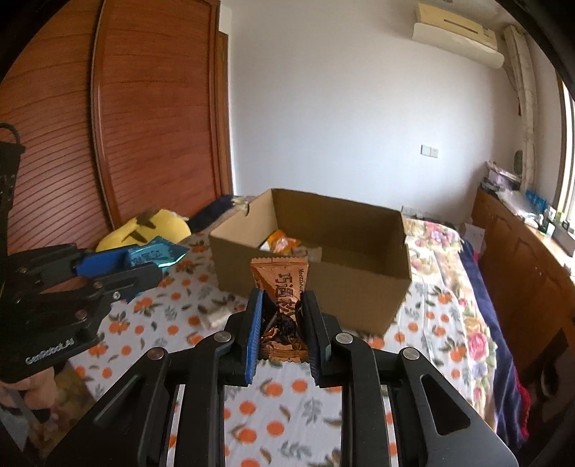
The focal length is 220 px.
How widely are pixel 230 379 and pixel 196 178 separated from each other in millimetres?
1164

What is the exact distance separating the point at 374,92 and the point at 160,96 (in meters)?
1.64

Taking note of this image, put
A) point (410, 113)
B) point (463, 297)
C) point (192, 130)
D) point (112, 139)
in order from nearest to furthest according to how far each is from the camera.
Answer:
point (112, 139) < point (463, 297) < point (192, 130) < point (410, 113)

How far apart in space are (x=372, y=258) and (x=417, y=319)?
0.625 feet

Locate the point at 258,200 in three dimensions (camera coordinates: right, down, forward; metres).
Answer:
(-0.051, -0.081, 0.469)

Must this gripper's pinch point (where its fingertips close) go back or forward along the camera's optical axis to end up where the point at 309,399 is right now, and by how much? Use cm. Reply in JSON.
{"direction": "forward", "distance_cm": 9.6}

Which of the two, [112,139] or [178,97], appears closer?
[112,139]

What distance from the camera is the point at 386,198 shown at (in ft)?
6.22

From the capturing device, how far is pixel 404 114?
146.3 cm

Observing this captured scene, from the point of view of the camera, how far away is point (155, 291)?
0.38 meters

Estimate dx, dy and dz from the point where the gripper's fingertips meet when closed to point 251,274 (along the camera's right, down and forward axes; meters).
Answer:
(-0.050, 0.020, 0.211)

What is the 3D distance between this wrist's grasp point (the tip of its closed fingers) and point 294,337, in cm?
3.0

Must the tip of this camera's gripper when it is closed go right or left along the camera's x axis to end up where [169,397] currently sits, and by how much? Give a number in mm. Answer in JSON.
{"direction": "left", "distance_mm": 40}

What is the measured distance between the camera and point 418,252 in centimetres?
95.9

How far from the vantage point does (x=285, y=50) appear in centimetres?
149.9

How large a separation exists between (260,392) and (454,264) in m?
1.07

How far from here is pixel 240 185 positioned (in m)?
2.41

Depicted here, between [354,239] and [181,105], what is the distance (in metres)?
0.97

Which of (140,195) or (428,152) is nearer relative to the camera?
(140,195)

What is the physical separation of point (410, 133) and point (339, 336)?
6.690ft

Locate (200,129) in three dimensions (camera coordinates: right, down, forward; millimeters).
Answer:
(-432, -577, 1018)

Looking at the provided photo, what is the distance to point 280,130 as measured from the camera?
1.94 metres

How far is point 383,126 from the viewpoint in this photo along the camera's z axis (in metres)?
1.59

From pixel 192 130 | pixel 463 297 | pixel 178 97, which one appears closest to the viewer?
pixel 463 297

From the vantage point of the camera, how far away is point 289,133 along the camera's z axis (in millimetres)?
1929

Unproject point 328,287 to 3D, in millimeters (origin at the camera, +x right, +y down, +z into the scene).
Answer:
(63, 68, 292)
